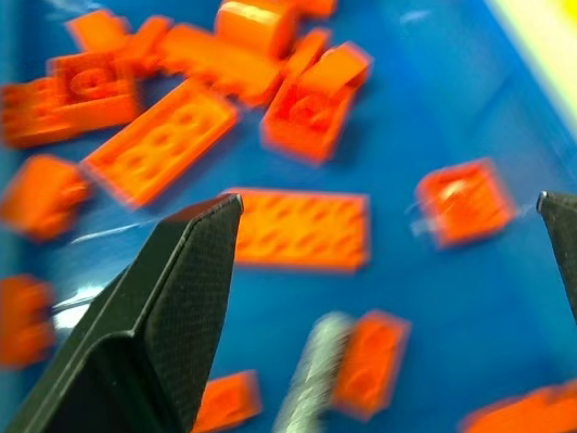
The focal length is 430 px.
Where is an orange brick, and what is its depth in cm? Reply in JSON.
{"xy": [155, 148], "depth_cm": 18.4}
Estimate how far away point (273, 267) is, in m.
0.166
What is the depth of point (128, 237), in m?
0.170
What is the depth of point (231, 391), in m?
0.146
